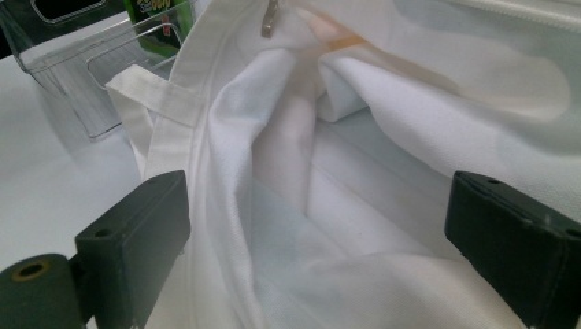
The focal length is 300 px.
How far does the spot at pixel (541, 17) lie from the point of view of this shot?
0.103 m.

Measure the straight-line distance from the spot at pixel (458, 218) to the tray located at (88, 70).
0.438 m.

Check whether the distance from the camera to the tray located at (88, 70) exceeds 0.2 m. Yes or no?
Yes.

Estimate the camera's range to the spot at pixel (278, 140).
0.218 m.

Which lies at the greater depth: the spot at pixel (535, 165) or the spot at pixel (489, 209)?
The spot at pixel (535, 165).

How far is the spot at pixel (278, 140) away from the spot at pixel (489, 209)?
0.155 m.

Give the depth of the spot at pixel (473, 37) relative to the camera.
0.130 m.

